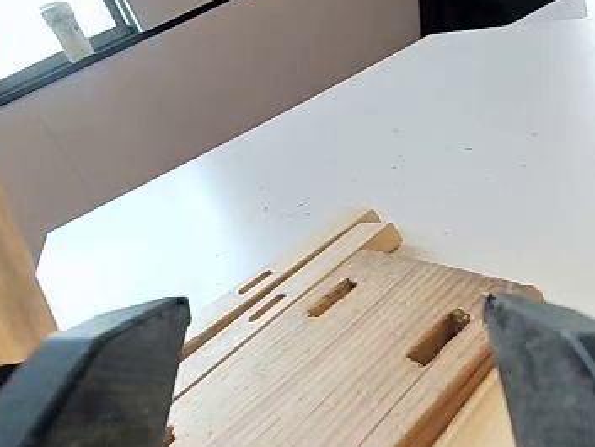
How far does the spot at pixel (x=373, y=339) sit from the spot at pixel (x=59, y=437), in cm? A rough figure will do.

Best guess: 19 cm.

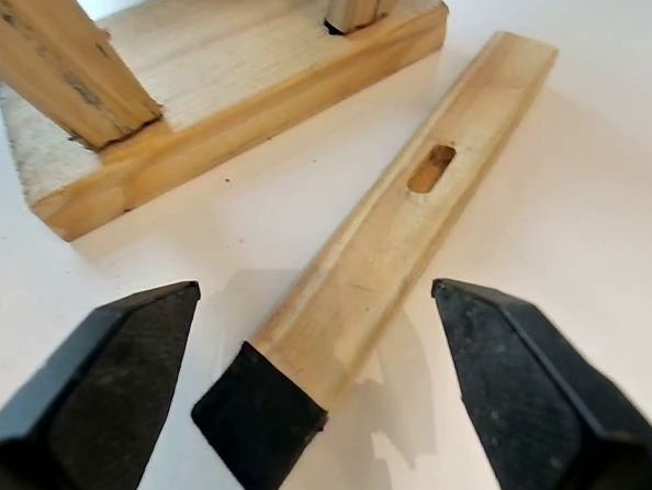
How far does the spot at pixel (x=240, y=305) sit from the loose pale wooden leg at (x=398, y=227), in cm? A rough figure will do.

Best guess: 7 cm.

